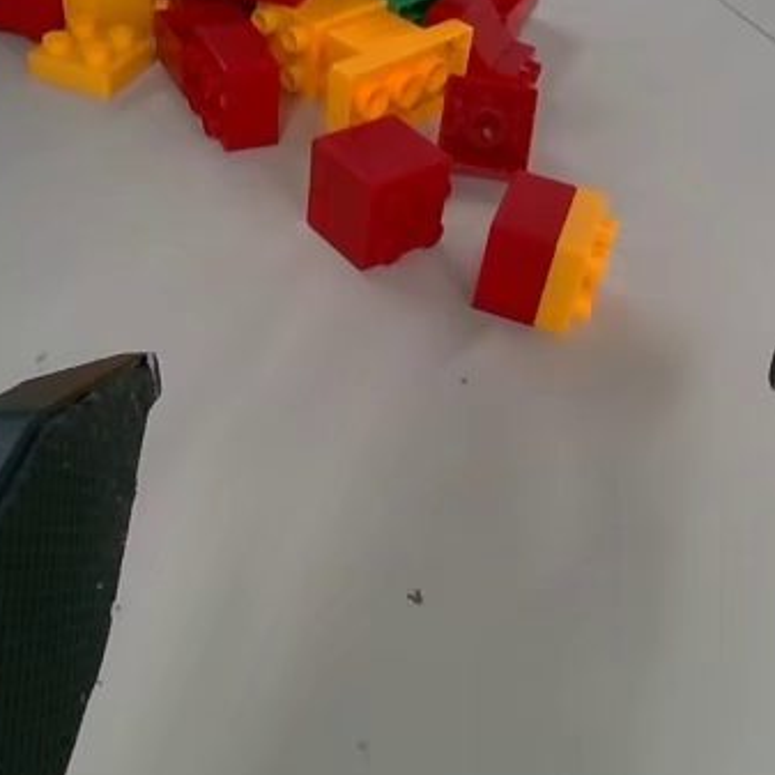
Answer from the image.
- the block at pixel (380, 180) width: 0.042 metres.
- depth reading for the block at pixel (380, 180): 0.255 metres.
